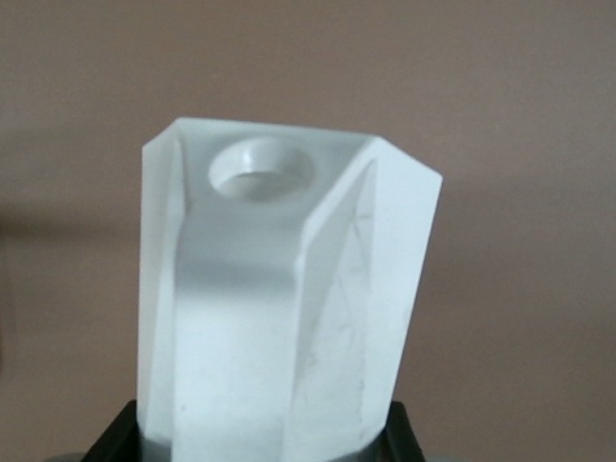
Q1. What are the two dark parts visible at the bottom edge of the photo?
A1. Black gripper fingers

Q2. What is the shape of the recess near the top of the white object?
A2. Round

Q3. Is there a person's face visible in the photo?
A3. No, there is no person's face visible in the photo.

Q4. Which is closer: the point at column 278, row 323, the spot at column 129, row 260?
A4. point at column 278, row 323

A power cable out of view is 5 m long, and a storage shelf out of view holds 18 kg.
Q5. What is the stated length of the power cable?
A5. The power cable is stated to be 5 m long.

